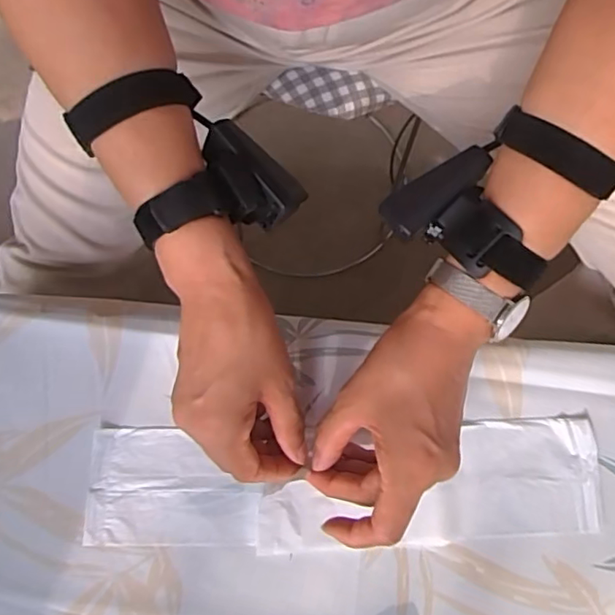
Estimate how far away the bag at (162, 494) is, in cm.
40.4
